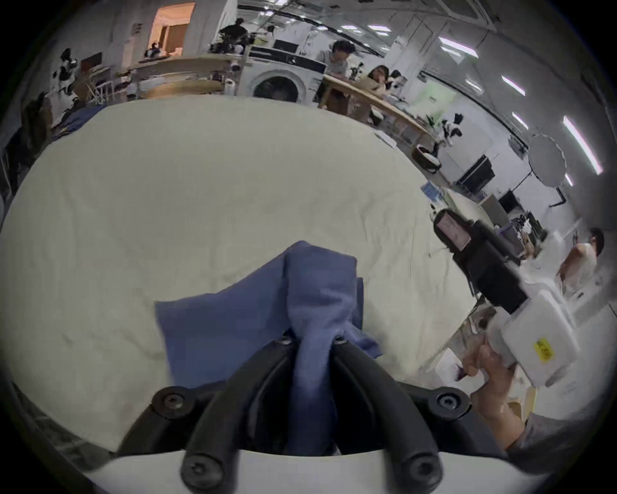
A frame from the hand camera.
[request] How much distance separates the camera from the surface at <212, 223>?
[reply] 10.0 inches
[request] Distance of the surface at <237, 129> from the lens?
[reply] 16.9 inches
[request] what's the real distance the surface at <229, 245> to the surface at <212, 223>
[reply] 1.9 inches
[request] How far off is the surface at <395, 292> from whoever took this picture?
[reply] 12.6 inches
[request] Say the depth of the surface at <226, 264>.
[reply] 9.1 inches
[request] Any idea how far the surface at <338, 190> is from the surface at <226, 264>?
[reply] 12.1 inches
